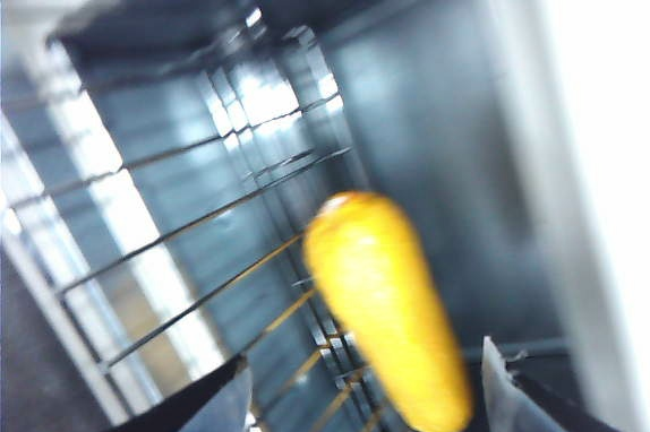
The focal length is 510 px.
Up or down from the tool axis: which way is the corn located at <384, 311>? Down.
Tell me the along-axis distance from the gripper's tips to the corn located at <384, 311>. Roughly 8cm.
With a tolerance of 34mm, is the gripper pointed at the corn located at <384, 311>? yes
